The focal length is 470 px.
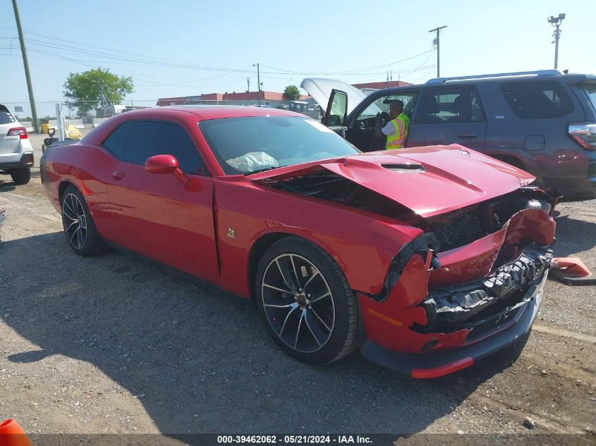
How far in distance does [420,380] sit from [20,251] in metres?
4.71

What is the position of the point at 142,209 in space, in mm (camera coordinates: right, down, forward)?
(-1290, -111, 3850)

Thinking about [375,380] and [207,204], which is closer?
[375,380]

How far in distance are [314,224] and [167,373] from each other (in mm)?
1315

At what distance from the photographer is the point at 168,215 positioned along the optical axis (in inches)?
141

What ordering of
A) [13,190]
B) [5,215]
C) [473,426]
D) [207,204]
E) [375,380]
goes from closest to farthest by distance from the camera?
1. [473,426]
2. [375,380]
3. [207,204]
4. [5,215]
5. [13,190]

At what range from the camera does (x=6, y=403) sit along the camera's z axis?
2611 millimetres

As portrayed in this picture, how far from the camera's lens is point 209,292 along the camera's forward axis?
4.02 meters

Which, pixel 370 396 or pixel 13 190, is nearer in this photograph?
pixel 370 396

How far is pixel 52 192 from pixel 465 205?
463cm

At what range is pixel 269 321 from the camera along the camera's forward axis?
303cm

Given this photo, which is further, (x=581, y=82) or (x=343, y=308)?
(x=581, y=82)

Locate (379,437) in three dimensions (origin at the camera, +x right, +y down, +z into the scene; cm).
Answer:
(40, 105, 228)

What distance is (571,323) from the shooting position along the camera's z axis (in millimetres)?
3330

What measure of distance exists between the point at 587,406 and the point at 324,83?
6.17m

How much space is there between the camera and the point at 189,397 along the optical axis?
2.64 m

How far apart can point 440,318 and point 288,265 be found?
37.8 inches

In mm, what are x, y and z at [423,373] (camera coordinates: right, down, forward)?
(638, 767, 2365)

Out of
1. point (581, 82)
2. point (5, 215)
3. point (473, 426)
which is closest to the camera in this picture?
point (473, 426)

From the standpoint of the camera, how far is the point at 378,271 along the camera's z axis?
234 cm

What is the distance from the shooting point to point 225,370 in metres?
2.89

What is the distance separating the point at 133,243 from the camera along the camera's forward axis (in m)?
4.13

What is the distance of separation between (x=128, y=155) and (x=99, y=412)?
2.36 meters
